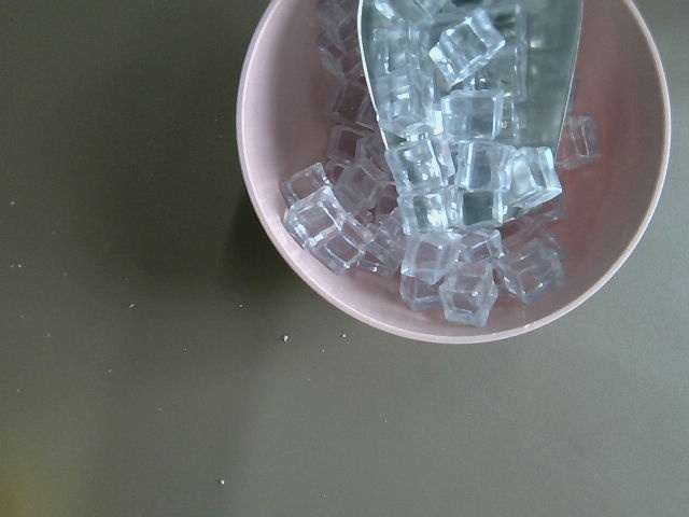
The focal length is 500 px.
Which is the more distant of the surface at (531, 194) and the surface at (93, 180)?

the surface at (93, 180)

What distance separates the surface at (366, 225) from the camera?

26.9 centimeters

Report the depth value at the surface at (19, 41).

31.0 centimeters

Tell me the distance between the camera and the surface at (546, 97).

24.2 centimeters

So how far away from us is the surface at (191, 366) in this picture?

31.7 centimeters

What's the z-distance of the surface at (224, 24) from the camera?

31.7 centimeters

